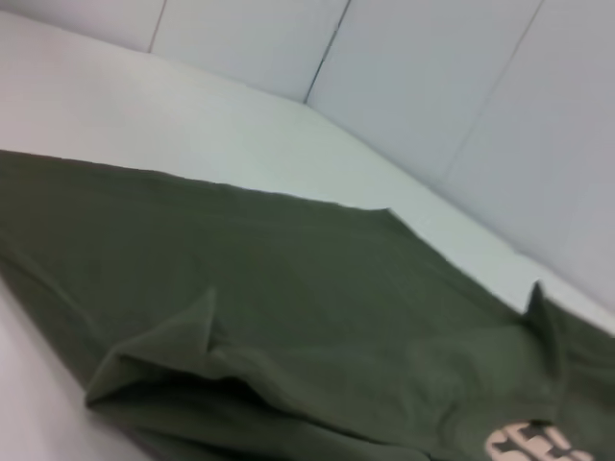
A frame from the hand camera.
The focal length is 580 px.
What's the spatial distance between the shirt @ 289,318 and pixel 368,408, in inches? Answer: 3.4 inches
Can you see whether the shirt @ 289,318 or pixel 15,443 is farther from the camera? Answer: the shirt @ 289,318
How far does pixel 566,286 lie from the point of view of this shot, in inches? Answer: 34.2 inches
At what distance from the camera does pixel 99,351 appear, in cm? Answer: 29.0 centimetres
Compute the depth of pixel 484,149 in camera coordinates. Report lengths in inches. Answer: 39.6 inches
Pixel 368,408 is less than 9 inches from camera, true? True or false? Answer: false
